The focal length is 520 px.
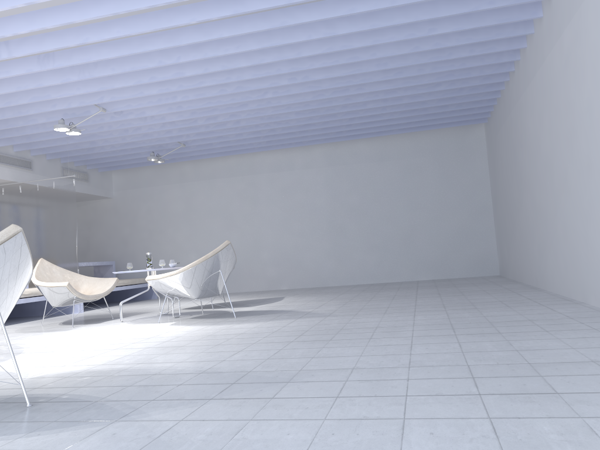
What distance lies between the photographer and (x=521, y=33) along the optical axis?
16.0 ft

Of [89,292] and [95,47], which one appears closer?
[95,47]

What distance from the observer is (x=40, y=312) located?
7449mm

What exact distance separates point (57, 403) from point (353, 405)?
1.25 m

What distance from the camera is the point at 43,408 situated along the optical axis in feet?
6.84

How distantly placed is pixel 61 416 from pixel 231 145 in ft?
22.5

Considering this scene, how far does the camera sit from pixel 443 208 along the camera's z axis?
8793 mm

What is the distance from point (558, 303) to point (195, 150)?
648 cm

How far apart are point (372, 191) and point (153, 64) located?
499 centimetres

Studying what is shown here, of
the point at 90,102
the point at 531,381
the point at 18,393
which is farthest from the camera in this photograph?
the point at 90,102

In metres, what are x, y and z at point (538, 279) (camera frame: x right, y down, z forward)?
(2.61, 0.59, 5.68)

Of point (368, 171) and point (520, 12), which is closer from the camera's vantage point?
point (520, 12)

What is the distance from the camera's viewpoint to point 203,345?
3407 mm

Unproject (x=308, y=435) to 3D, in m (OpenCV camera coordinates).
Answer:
(0.02, 0.62, 1.53)

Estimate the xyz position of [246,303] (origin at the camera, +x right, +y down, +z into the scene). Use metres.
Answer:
(-0.68, 1.01, 6.68)

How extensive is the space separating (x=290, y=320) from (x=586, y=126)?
270 centimetres

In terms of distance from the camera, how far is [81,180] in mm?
9274

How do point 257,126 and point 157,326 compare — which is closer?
point 157,326

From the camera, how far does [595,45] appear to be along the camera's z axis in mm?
3356

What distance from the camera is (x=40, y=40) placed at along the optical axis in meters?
4.43

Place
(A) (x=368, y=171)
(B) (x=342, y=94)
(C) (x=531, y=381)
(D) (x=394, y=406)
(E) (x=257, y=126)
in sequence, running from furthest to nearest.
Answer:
(A) (x=368, y=171)
(E) (x=257, y=126)
(B) (x=342, y=94)
(C) (x=531, y=381)
(D) (x=394, y=406)

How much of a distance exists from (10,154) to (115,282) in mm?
3229

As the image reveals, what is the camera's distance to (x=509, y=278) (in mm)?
7552
